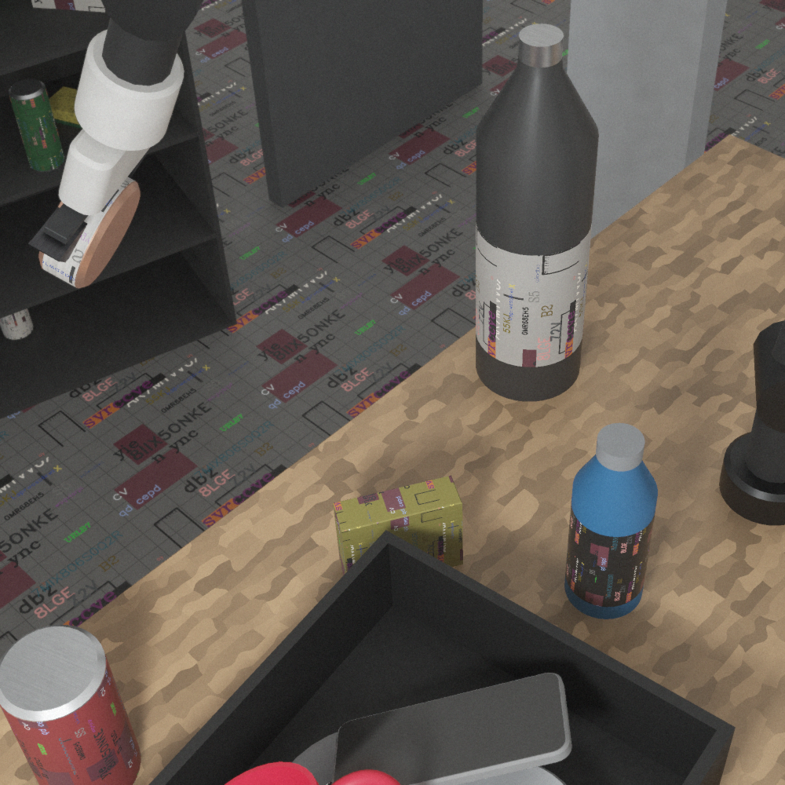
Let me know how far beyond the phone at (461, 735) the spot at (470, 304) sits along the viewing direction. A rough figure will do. 155 cm.
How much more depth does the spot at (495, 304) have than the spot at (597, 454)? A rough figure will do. 18 cm.
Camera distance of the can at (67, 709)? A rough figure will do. 74 cm.
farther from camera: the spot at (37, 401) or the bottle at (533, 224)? The spot at (37, 401).
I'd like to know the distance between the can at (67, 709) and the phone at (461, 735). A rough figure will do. 23 cm.
